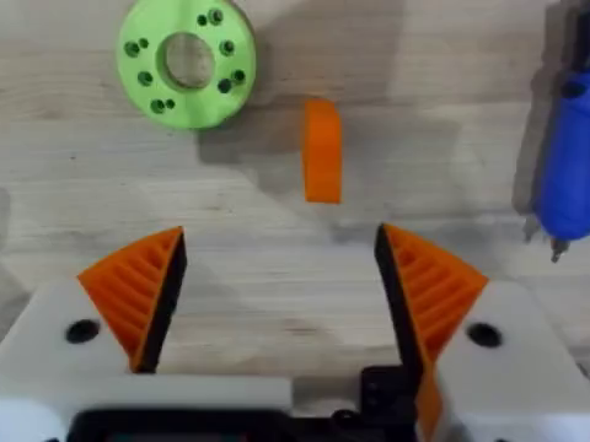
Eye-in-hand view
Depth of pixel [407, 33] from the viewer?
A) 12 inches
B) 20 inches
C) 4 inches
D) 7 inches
A)
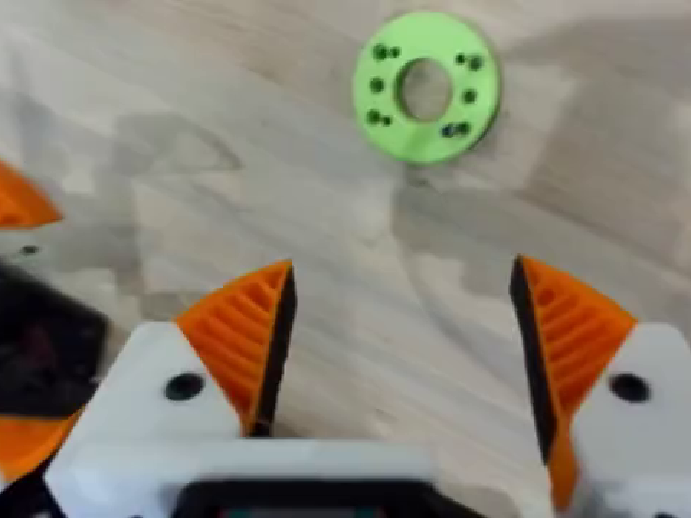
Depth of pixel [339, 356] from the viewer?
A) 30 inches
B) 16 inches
B)
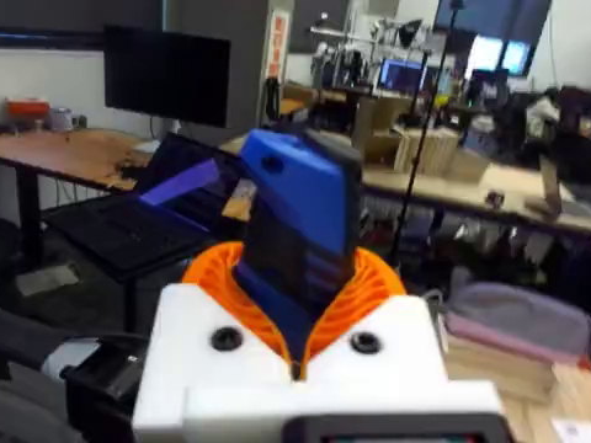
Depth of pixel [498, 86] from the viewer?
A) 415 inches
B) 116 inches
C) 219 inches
C)
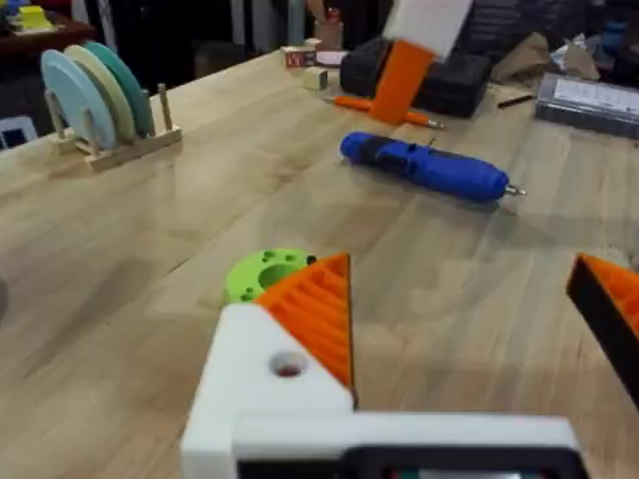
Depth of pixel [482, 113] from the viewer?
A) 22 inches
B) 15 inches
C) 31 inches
C)
